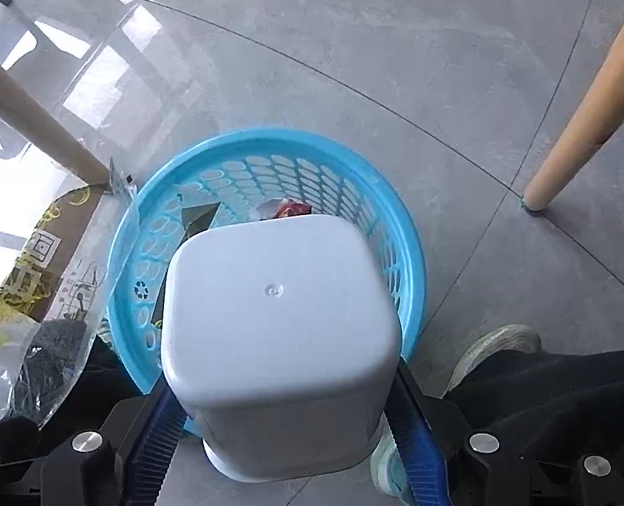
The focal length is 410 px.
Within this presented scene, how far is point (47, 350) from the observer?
13.9 cm

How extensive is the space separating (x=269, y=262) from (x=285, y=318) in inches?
0.66

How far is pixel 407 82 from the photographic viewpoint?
59.4 centimetres

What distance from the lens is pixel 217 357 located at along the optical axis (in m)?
0.083

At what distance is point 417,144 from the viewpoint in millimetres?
580

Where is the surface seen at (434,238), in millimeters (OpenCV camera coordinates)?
(172, -22, 559)

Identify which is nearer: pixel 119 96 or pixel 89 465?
pixel 89 465

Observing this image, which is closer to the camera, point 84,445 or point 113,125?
point 84,445

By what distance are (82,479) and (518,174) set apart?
635mm

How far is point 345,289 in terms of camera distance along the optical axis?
0.307 feet

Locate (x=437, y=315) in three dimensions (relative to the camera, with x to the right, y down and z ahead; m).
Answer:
(0.173, 0.085, 0.544)

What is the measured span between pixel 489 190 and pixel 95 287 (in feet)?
1.780

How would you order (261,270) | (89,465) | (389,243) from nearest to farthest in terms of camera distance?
(89,465)
(261,270)
(389,243)

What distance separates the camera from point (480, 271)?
1.792 feet

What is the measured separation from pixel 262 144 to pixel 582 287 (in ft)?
1.676

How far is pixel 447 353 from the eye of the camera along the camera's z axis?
535 millimetres

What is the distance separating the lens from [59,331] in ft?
0.482
